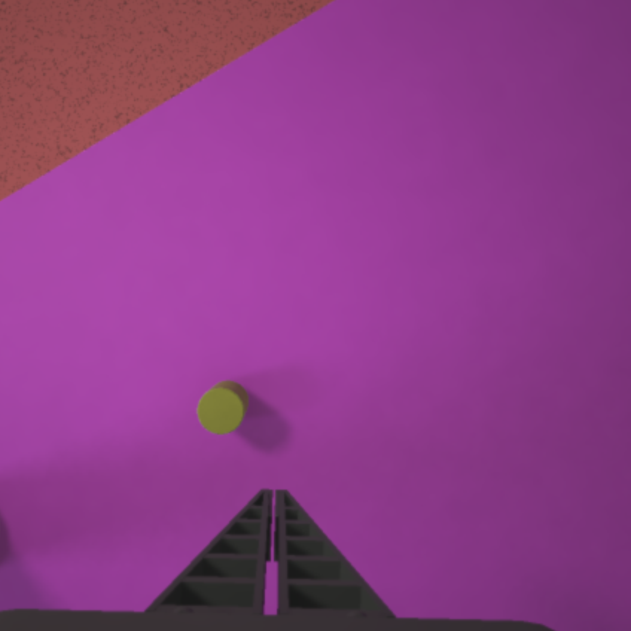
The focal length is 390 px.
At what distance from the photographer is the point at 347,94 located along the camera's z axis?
0.338 meters

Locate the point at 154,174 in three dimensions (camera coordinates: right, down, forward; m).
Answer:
(-0.135, -0.115, 0.324)

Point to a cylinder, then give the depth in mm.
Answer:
(223,407), 285 mm

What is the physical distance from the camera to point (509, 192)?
0.348 meters

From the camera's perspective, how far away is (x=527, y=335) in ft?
1.137

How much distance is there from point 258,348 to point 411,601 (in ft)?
0.837

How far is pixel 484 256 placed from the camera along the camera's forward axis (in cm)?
34.5

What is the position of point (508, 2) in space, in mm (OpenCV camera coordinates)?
(153, -251, 351)

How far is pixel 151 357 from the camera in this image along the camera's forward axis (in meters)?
0.320

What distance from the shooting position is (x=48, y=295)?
1.031 ft

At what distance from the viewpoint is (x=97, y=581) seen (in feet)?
1.023

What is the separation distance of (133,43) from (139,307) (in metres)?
1.194

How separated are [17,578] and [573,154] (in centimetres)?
59.1

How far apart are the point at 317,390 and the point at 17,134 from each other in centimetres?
131.3

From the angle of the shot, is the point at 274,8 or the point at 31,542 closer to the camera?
the point at 31,542

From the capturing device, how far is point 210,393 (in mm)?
285
